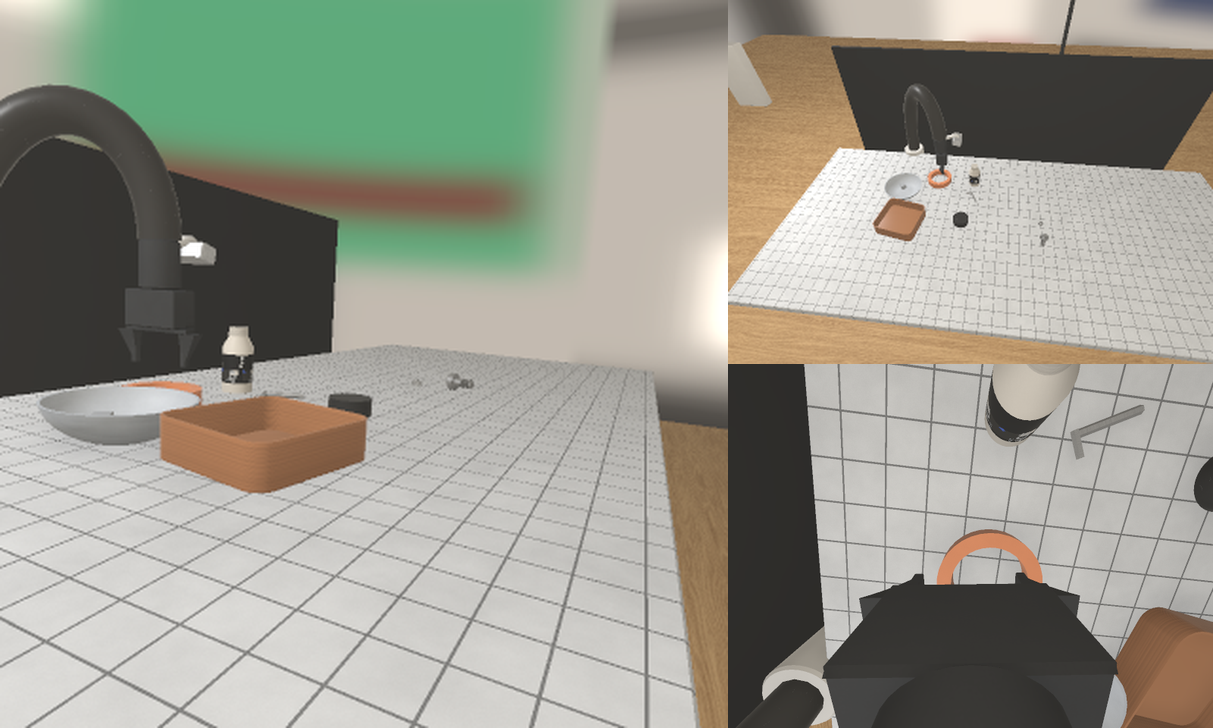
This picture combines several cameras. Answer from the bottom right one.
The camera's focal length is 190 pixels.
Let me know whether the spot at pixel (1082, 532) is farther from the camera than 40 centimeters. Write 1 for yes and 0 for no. 0
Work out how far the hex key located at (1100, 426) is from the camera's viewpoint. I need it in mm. It's roughly 167 millimeters from the lens.
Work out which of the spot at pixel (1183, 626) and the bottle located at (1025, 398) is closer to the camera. Should be the bottle located at (1025, 398).
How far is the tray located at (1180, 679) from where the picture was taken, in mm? 238 millimeters, roughly.
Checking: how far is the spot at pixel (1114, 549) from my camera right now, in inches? Roughly 8 inches from the viewpoint.
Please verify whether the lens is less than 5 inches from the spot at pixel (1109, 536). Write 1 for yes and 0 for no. 0
